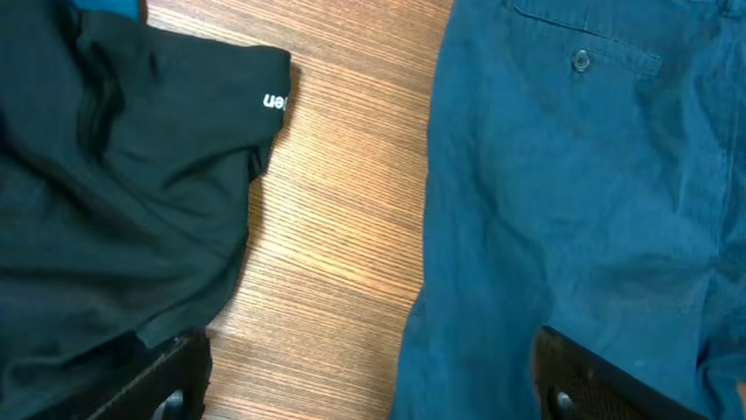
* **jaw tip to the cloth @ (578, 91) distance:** 25.5 cm
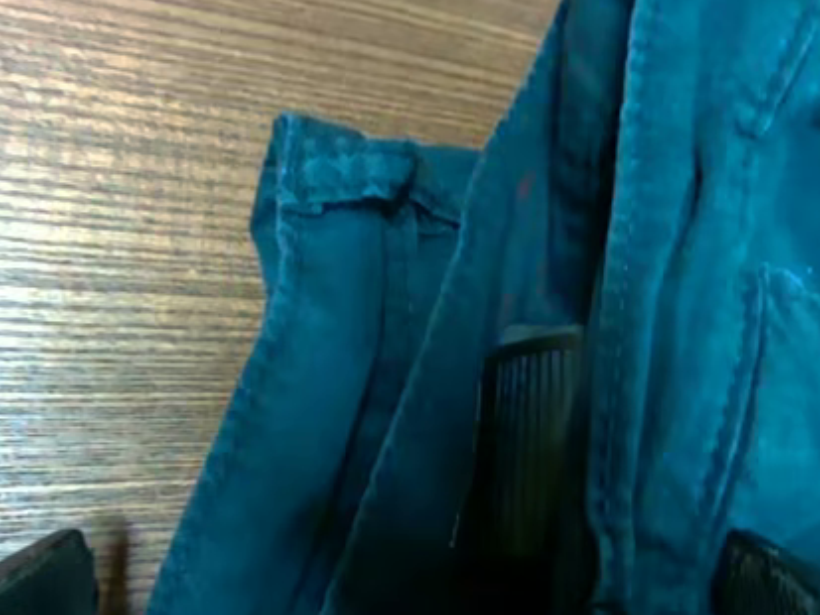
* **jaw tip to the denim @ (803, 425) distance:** 12.6 cm
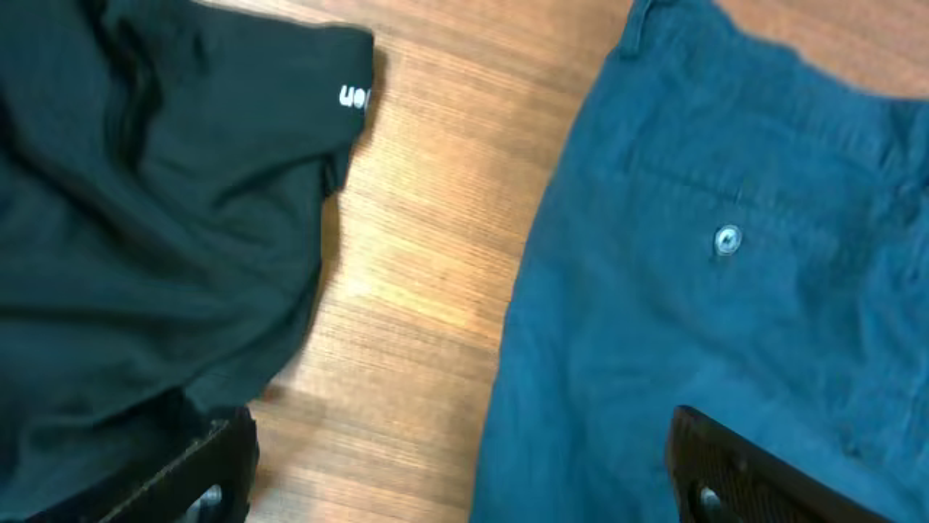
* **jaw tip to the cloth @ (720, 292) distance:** 21.1 cm
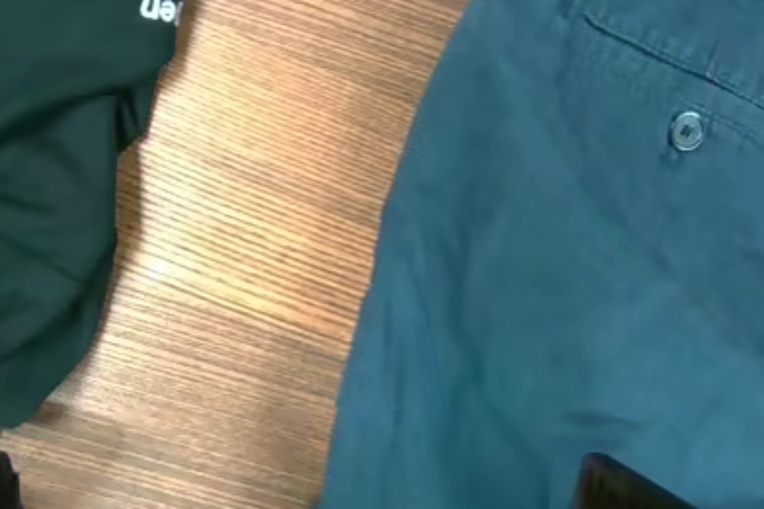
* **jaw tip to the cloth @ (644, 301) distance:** 21.4 cm
